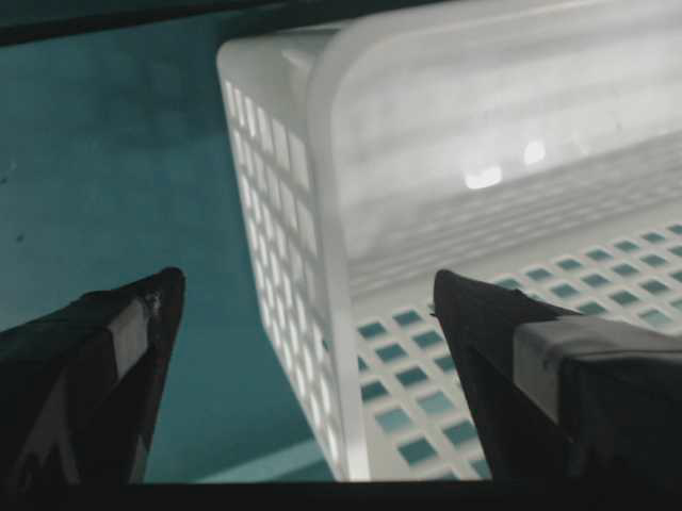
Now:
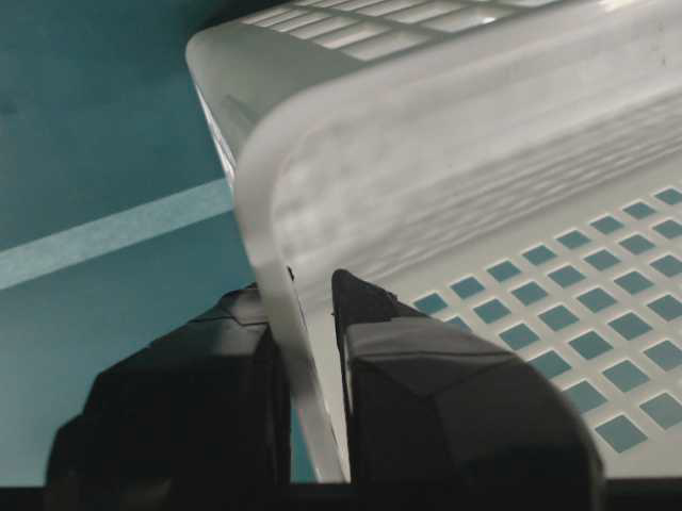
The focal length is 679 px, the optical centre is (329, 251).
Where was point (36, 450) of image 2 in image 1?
out of view
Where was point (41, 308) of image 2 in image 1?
out of view
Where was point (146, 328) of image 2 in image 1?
out of view
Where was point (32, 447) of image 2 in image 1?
out of view
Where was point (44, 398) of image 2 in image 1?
out of view
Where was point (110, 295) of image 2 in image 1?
out of view
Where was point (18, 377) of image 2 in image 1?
out of view
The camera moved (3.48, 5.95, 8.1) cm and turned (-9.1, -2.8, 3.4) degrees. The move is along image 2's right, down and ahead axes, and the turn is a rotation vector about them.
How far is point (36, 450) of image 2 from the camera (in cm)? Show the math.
In image 1: out of view, so can't triangulate
Depth ≈ 25.5 cm
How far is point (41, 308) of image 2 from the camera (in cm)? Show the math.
In image 1: out of view, so can't triangulate
Depth ≈ 22.9 cm
